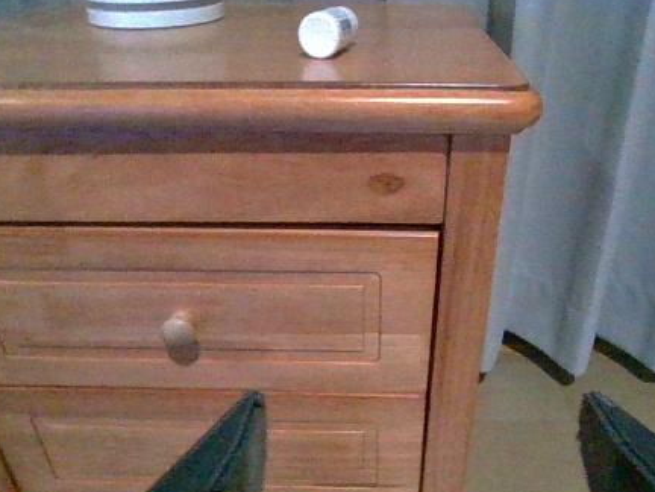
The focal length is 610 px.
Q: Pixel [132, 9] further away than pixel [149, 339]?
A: Yes.
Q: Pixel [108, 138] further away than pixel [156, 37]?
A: No.
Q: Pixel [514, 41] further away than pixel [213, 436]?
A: Yes.
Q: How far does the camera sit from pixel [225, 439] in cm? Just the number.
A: 8.6
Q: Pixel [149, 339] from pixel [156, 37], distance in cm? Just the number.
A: 25.6
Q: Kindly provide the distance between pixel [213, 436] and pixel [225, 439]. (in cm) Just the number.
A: 0.2
